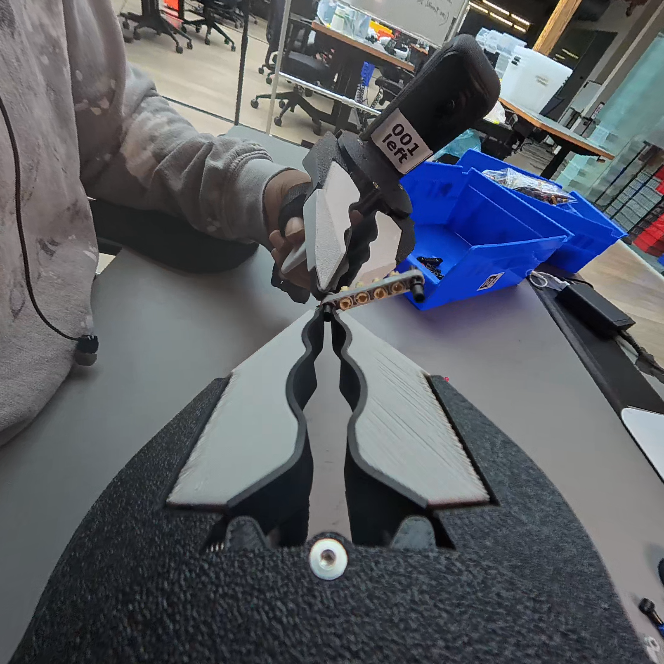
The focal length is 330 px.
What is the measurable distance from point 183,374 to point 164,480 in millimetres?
204

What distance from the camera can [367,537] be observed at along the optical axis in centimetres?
21.2

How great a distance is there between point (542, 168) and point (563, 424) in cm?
584.6

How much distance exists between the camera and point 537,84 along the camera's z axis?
3606 millimetres

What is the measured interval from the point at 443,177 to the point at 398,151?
1.204ft

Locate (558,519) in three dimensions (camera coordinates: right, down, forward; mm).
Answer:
(42, 34, 60)

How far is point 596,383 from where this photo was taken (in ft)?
1.418

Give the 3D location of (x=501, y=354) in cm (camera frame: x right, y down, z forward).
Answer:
(20.9, 2.8, 40.8)

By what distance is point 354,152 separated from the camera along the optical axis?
22.4cm

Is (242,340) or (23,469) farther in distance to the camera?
(242,340)

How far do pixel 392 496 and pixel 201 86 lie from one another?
386.7cm

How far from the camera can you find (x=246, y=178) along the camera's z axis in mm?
293

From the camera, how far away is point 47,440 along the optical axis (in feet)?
0.640

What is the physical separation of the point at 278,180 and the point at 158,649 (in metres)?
0.289

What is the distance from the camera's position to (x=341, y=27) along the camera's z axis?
7.737 feet

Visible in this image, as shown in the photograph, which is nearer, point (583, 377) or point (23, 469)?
point (23, 469)

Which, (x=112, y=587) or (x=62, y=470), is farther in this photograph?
(x=62, y=470)

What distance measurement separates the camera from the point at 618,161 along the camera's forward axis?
463.6 cm

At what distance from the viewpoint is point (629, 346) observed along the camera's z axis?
0.542m

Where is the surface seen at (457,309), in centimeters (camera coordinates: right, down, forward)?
(16.9, -3.0, 45.0)

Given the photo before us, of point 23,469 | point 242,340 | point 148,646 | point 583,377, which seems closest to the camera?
point 148,646

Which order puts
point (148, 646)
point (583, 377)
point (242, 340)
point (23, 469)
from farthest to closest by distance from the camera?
point (583, 377) > point (242, 340) > point (23, 469) > point (148, 646)

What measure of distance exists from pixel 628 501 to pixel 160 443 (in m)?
0.411
